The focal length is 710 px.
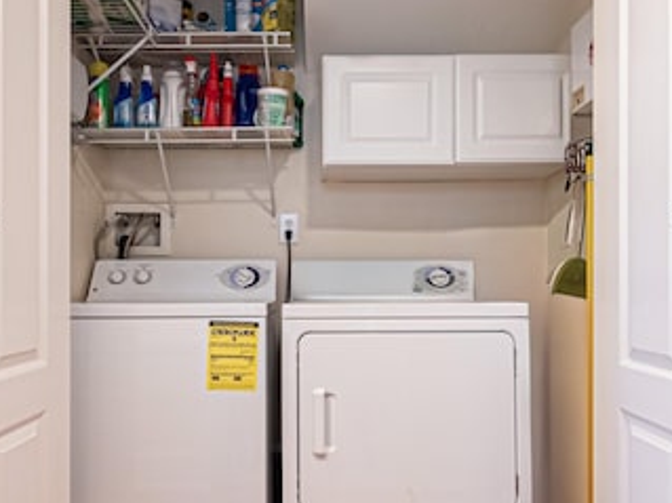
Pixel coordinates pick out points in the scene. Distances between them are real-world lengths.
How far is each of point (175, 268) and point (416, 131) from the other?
0.83 metres

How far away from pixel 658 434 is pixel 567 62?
46.6 inches

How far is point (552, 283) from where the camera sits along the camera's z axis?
2072mm

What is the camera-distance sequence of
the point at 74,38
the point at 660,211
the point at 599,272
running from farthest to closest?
the point at 74,38 → the point at 599,272 → the point at 660,211

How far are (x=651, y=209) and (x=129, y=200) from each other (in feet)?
5.17

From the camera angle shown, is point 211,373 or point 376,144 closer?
point 211,373

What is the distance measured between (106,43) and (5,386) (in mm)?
1202

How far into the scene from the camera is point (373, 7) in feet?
6.98

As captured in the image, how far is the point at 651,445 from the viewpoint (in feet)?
4.28

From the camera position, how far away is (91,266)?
7.01ft

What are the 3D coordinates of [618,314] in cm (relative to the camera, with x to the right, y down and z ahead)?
(57, 13, 144)

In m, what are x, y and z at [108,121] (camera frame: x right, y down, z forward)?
(-0.67, -0.38, 2.07)

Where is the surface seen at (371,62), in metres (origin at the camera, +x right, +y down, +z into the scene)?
(0.10, -0.55, 2.09)

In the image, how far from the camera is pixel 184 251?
2.29 metres

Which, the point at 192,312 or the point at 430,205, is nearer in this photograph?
the point at 192,312

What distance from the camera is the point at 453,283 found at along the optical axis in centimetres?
227

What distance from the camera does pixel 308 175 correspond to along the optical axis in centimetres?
233

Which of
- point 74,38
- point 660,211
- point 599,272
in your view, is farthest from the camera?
point 74,38

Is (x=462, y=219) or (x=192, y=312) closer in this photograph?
(x=192, y=312)

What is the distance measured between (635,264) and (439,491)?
73 cm

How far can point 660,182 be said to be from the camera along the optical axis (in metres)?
1.29

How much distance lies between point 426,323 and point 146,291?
2.90 ft

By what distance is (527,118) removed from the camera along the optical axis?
6.81ft
